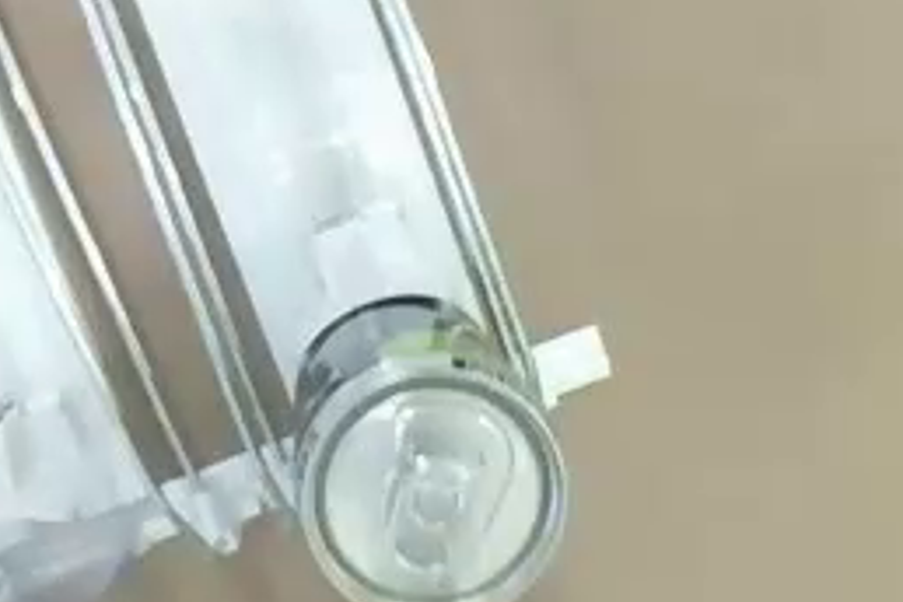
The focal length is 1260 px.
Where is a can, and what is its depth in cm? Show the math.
Position in the image: (432, 481)
Edges: (295, 460), (561, 460)
Size in pixels = 561 − 295 = 266 px
Physical size ≈ 5.4 cm
Depth = focal length × physical size / size in pixels = 1260 × 5.4 / 266 = 25.6 cm
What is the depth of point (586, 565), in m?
0.419
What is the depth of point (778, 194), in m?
0.390
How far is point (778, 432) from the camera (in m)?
0.412
